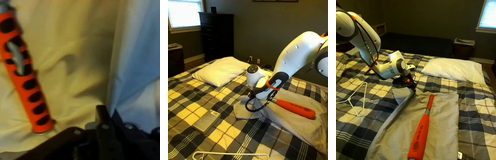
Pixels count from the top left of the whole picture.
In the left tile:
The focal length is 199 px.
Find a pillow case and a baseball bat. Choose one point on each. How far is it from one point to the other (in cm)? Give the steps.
Pillow case: at (66, 81), depth ≈ 26.5 cm
Baseball bat: at (22, 81), depth ≈ 26.5 cm
Gap in the image plane ≈ 5.9 cm
Depth gap = 26.5 - 26.5 = 0.0 cm
Total distance = √(gap in the image plane² + depth gap²) = √(5.9² + 0.0²) = 5.9 cm
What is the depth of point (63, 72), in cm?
25.9
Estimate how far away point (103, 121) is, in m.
0.137
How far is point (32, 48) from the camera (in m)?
0.256
